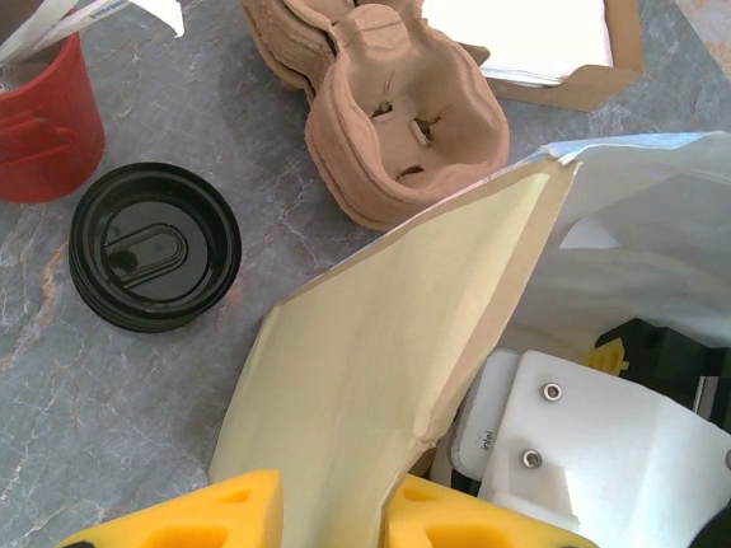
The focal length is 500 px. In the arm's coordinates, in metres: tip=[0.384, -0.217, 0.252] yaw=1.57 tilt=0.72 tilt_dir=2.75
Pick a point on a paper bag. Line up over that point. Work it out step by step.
Paper bag: at (362, 365)
Going straight down, the gripper lands at: (324, 491)
Error right in the image: about 0.011 m
Error up in the image: about 0.024 m
Image right, in the arm's axes = (cos(yaw), sin(yaw)) = (cos(1.57), sin(1.57)) = (0.001, 1.000)
Image up, in the arm's axes = (-sin(yaw), cos(yaw)) = (-1.000, 0.001)
Move = error right * image right + error up * image up = 0.011 * (0.001, 1.000) + 0.024 * (-1.000, 0.001) = (-0.024, 0.011) m
Goal = tip + move = (0.384, -0.217) + (-0.024, 0.011) = (0.360, -0.206) m
Distance to move = sqrt((-0.024)^2 + 0.011^2) = 0.026 m
Lined up before the move (within 0.02 m)? 0.026 >= 0.02, so no
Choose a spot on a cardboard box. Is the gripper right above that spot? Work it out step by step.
Cardboard box: at (591, 85)
Going straight down, the gripper lands at: (324, 491)
Error right in the image: about 0.299 m
Error up in the image: about 0.276 m
Image right, in the arm's axes = (cos(yaw), sin(yaw)) = (cos(1.57), sin(1.57)) = (0.001, 1.000)
Image up, in the arm's axes = (-sin(yaw), cos(yaw)) = (-1.000, 0.001)
Move = error right * image right + error up * image up = 0.299 * (0.001, 1.000) + 0.276 * (-1.000, 0.001) = (-0.276, 0.299) m
Goal = tip + move = (0.384, -0.217) + (-0.276, 0.299) = (0.108, 0.082) m
Distance to move = sqrt((-0.276)^2 + 0.299^2) = 0.407 m
Lined up (within 0.02 m)? 0.407 >= 0.02, so no
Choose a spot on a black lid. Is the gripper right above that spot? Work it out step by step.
Black lid: at (155, 247)
Going straight down, the gripper lands at: (324, 491)
Error right in the image: about -0.037 m
Error up in the image: about 0.107 m
Image right, in the arm's axes = (cos(yaw), sin(yaw)) = (cos(1.57), sin(1.57)) = (0.001, 1.000)
Image up, in the arm's axes = (-sin(yaw), cos(yaw)) = (-1.000, 0.001)
Move = error right * image right + error up * image up = -0.037 * (0.001, 1.000) + 0.107 * (-1.000, 0.001) = (-0.107, -0.037) m
Goal = tip + move = (0.384, -0.217) + (-0.107, -0.037) = (0.277, -0.254) m
Distance to move = sqrt((-0.107)^2 + (-0.037)^2) = 0.113 m
Lined up (within 0.02 m)? 0.113 >= 0.02, so no
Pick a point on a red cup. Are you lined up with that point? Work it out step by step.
Red cup: at (26, 145)
Going straight down, the gripper lands at: (324, 491)
Error right in the image: about -0.099 m
Error up in the image: about 0.142 m
Image right, in the arm's axes = (cos(yaw), sin(yaw)) = (cos(1.57), sin(1.57)) = (0.001, 1.000)
Image up, in the arm's axes = (-sin(yaw), cos(yaw)) = (-1.000, 0.001)
Move = error right * image right + error up * image up = -0.099 * (0.001, 1.000) + 0.142 * (-1.000, 0.001) = (-0.142, -0.099) m
Goal = tip + move = (0.384, -0.217) + (-0.142, -0.099) = (0.242, -0.316) m
Distance to move = sqrt((-0.142)^2 + (-0.099)^2) = 0.173 m
Lined up (within 0.02 m)? 0.173 >= 0.02, so no
